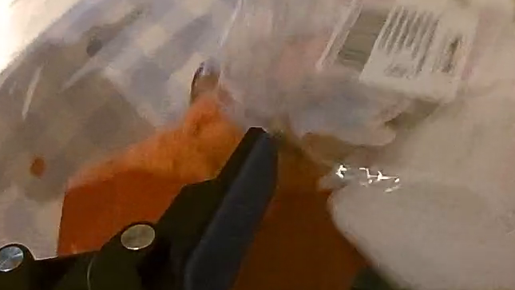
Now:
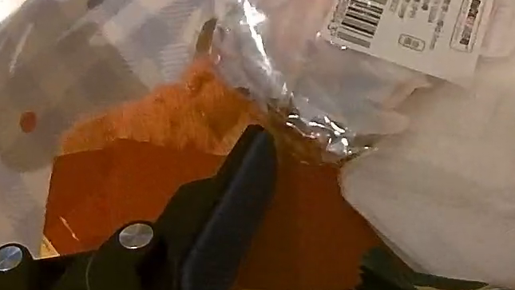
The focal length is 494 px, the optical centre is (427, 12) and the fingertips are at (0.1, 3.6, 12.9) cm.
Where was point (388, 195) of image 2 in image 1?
[378, 216]
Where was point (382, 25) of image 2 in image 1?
[371, 61]
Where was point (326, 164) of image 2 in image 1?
[319, 191]
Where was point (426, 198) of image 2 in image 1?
[415, 217]
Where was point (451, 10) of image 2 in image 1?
[434, 46]
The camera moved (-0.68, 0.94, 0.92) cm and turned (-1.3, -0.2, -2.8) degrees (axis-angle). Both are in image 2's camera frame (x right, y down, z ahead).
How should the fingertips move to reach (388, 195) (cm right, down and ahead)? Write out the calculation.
Same point in image 1: (378, 216)
Lens distortion: too large to triangulate
Depth ~ 11.0 cm
Right of the camera ~ -0.9 cm
Down from the camera ~ 4.3 cm
Offset = (right, down, depth) - fingertips = (-0.9, 4.3, 11.0) - (0.1, 3.6, 12.9) = (-1.0, 0.7, -1.9) cm
Is that point where the fingertips would close? yes
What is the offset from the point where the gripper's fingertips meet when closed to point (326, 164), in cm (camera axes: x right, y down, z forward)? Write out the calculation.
Same point in image 1: (319, 191)
Lens distortion: too large to triangulate
Depth ~ 11.5 cm
Right of the camera ~ -2.4 cm
Down from the camera ~ 3.7 cm
Offset = (right, down, depth) - fingertips = (-2.4, 3.7, 11.5) - (0.1, 3.6, 12.9) = (-2.5, 0.1, -1.4) cm
Is that point where the fingertips would close? maybe
